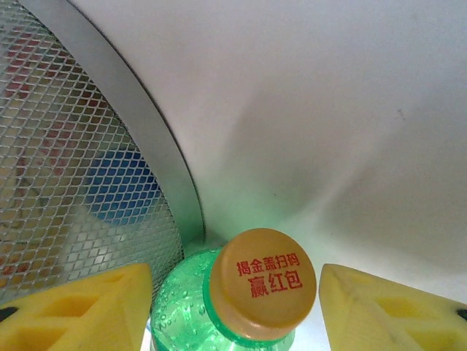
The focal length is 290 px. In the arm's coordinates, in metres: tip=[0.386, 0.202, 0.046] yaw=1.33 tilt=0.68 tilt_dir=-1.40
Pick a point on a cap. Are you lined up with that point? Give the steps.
Cap: at (264, 284)
Spot straight below the gripper: (236, 278)
Gap right in the image ≈ 0.013 m
Gap up in the image ≈ 0.018 m, after correcting for the viewing angle (in raw pixels, the point is below the landing spot)
Image right, in the arm's axes = (cos(yaw), sin(yaw)) = (cos(1.33), sin(1.33)) = (0.238, 0.971)
Image up, in the arm's axes = (-sin(yaw), cos(yaw)) = (-0.971, 0.238)
Move = gap right * image right + gap up * image up = 0.013 * (0.238, 0.971) + 0.018 * (-0.971, 0.238) = (-0.014, 0.017) m
New position = tip + move = (0.386, 0.202) + (-0.014, 0.017) = (0.372, 0.219) m
Length of the move = sqrt((-0.014)^2 + 0.017^2) = 0.022 m
Lined up (within 0.02 m)? 0.022 >= 0.02, so no
